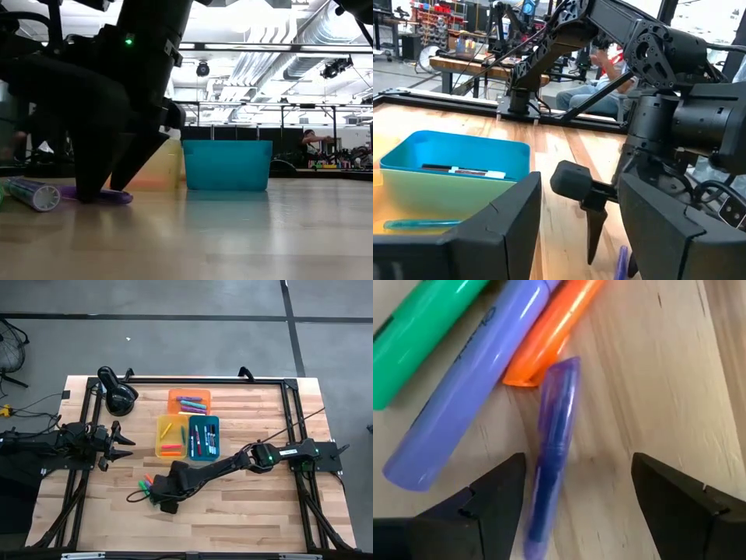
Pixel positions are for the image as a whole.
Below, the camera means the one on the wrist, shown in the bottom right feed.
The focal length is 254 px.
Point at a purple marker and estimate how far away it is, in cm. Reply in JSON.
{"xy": [551, 447], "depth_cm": 9.7}
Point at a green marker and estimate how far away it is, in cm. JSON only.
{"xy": [406, 338], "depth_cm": 8.3}
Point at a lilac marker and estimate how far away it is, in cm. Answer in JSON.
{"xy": [472, 382], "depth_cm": 8.5}
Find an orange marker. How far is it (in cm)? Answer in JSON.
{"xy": [553, 330], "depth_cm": 9.6}
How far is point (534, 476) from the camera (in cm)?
10.3
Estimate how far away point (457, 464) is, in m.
0.103
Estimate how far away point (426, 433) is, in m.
0.083
